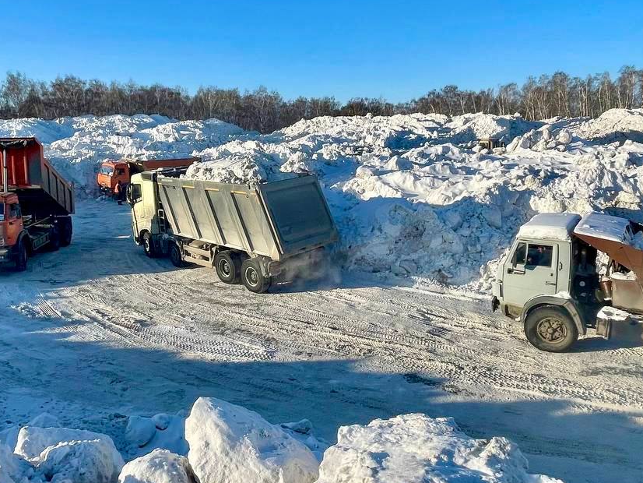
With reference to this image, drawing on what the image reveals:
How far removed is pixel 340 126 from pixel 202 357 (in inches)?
1655

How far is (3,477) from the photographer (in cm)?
350

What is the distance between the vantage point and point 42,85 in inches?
2702

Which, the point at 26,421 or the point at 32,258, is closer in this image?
the point at 26,421

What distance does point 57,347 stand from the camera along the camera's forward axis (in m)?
8.96

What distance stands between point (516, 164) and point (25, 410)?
58.7 ft

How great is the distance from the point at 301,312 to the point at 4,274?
8.62 m

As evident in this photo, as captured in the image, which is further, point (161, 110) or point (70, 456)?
point (161, 110)

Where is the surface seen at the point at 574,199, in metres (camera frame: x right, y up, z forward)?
(6.61, 1.15, 14.42)

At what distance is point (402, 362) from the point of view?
8594 mm

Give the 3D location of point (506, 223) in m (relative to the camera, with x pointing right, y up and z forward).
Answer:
(4.64, 0.47, 13.70)

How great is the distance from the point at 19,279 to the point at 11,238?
3.58 feet

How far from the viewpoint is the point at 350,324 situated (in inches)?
399

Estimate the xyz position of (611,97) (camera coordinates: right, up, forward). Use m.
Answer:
(36.65, 18.46, 69.42)

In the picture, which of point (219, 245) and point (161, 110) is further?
point (161, 110)

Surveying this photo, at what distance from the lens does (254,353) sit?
29.3 ft

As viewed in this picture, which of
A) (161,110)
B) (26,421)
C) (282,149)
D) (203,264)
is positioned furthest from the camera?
(161,110)

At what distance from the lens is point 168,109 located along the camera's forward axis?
72.4 metres

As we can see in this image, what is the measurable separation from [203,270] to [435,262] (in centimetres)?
603

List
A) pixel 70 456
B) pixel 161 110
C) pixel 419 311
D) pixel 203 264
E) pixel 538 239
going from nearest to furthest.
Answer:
pixel 70 456 → pixel 538 239 → pixel 419 311 → pixel 203 264 → pixel 161 110

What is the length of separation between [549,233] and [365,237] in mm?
5029

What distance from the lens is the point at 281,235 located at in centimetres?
1139

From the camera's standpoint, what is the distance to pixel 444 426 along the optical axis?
4256mm
